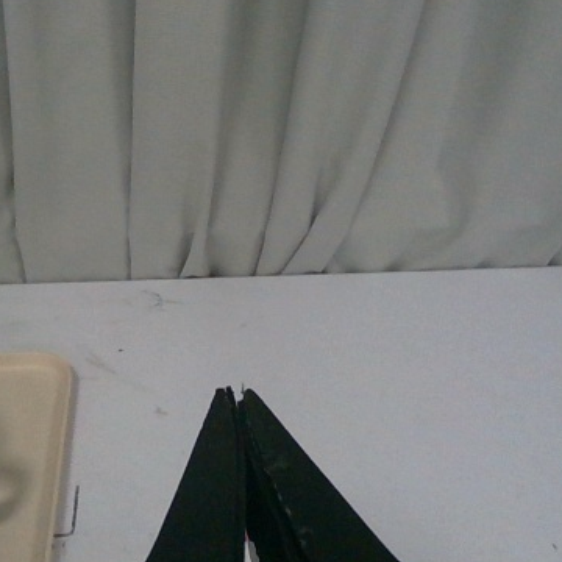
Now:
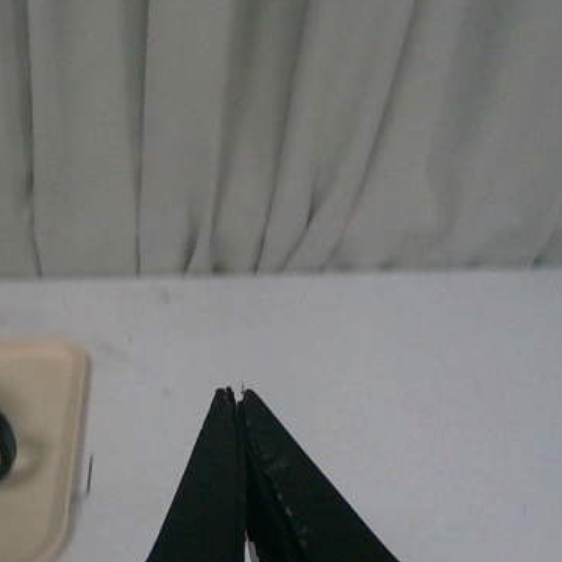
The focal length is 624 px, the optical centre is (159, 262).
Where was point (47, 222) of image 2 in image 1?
[30, 224]
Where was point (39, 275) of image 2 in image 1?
[23, 279]
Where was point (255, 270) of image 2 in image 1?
[253, 273]
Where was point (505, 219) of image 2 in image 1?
[521, 216]
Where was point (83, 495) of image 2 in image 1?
[68, 534]
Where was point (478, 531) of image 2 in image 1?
out of view
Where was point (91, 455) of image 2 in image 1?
[77, 485]
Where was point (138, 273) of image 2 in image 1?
[128, 277]
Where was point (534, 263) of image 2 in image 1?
[551, 261]
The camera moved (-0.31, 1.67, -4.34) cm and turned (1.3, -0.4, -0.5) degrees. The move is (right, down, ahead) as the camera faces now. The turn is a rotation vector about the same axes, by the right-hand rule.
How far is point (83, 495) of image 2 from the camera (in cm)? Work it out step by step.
In image 1: (68, 534)
Lens distortion: small
Without the rotation = (68, 534) rotated by (-1.3, 0.4, 0.5) degrees = (69, 550)
Parallax in y = 550 - 495 = 55 px
Pixels from centre = 550 - 262 = 288 px
Depth = (focal length * move down - pixels from centre * move ahead) / parallax = (624 * 1.67 - 288 * (-4.34)) / 55 = (1042.08 - (-1249.92)) / 55 = 2292 / 55 = 41.7 cm
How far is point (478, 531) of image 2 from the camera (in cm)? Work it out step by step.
In image 1: out of view, so can't triangulate
Depth: about 39.4 cm
